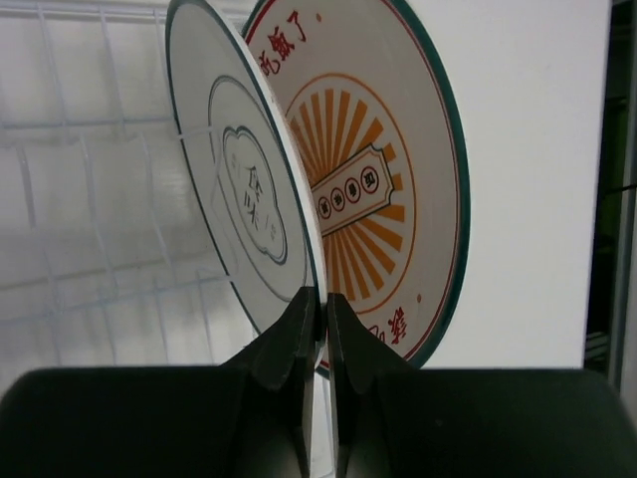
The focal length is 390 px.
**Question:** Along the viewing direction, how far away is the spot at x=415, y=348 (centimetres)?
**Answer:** 16 centimetres

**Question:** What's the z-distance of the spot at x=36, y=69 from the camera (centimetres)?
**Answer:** 23 centimetres

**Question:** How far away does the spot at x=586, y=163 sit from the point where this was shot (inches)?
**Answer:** 18 inches

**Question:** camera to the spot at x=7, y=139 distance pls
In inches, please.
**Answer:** 9 inches

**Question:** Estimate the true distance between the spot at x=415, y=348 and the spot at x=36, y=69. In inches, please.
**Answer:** 10 inches

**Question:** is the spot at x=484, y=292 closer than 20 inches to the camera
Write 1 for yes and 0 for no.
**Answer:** 1

